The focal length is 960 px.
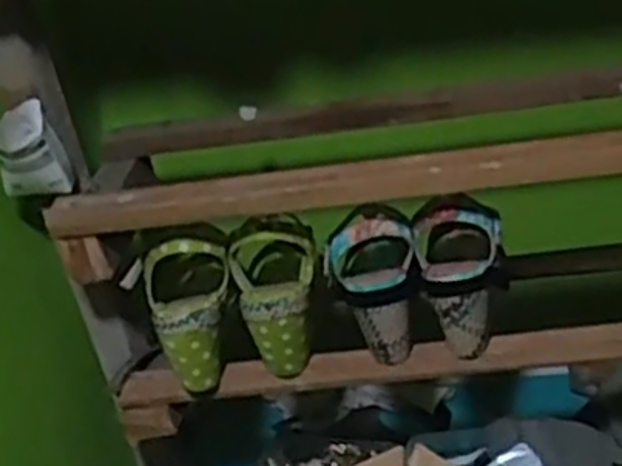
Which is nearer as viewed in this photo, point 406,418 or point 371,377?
point 371,377

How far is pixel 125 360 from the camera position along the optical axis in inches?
41.03

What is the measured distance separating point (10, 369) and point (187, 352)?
194mm

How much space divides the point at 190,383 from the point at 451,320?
0.836ft

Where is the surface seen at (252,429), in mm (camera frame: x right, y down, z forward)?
(-74, 254, 1257)

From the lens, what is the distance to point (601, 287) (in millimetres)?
1075

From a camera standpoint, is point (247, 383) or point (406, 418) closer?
point (247, 383)

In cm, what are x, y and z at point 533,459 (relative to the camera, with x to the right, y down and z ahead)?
(22.8, 23.3, 97.1)

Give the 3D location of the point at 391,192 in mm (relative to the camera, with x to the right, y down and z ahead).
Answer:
(70, -35, 835)

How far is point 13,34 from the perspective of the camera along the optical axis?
87.5 centimetres

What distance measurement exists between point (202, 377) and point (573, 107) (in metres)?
0.451

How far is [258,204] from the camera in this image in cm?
84.6

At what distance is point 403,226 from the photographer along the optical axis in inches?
34.78

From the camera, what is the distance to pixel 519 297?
1.088 meters

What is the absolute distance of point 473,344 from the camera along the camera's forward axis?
0.884 meters

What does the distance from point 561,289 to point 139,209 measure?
49.2 centimetres

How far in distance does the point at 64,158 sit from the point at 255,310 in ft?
0.745

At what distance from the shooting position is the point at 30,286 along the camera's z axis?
1001mm

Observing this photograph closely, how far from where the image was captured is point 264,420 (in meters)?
1.274

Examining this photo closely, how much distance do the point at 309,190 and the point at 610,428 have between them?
18.97 inches
